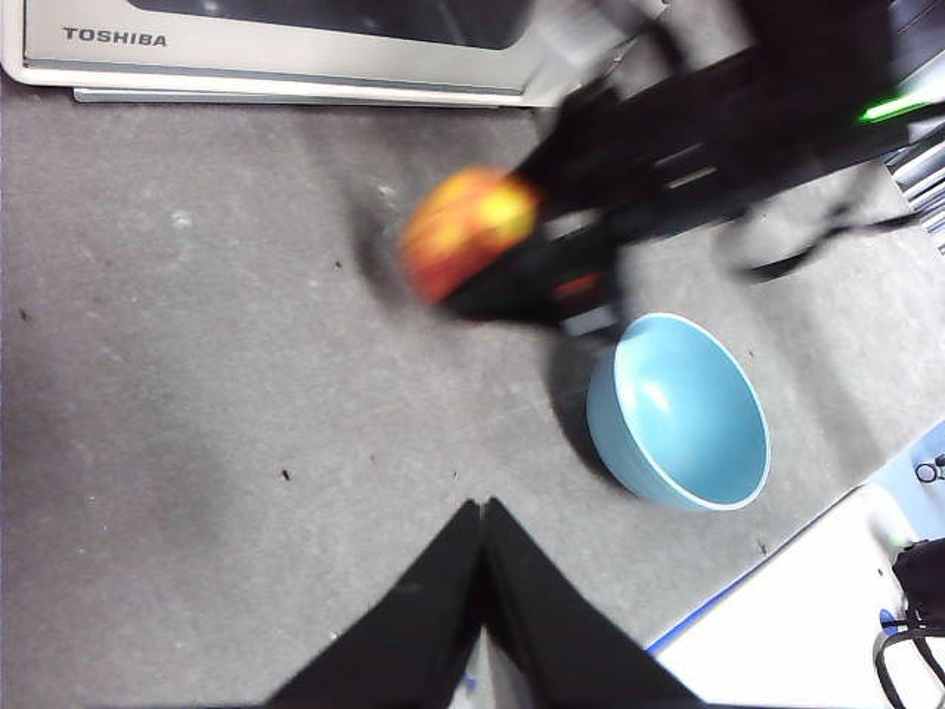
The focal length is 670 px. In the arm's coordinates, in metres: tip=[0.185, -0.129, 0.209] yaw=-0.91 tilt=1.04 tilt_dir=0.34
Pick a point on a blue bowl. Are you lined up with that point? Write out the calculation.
Blue bowl: at (677, 424)
Where the gripper would land, going straight down: (251, 678)
Gap right in the image ≈ 0.248 m
Gap up in the image ≈ 0.172 m
Image right, in the arm's axes = (cos(yaw), sin(yaw)) = (cos(-0.91), sin(-0.91)) = (0.614, -0.790)
Image up, in the arm's axes = (-sin(yaw), cos(yaw)) = (0.790, 0.614)
Move = gap right · image right + gap up · image up = 0.248 · (0.614, -0.790) + 0.172 · (0.790, 0.614) = (0.288, -0.090) m
Goal = tip + move = (0.185, -0.129) + (0.288, -0.090) = (0.473, -0.219) m
Length of the move = √(0.288² + (-0.090)²) = 0.302 m
Lined up (within 0.02 m)? 0.302 ≥ 0.02, so no
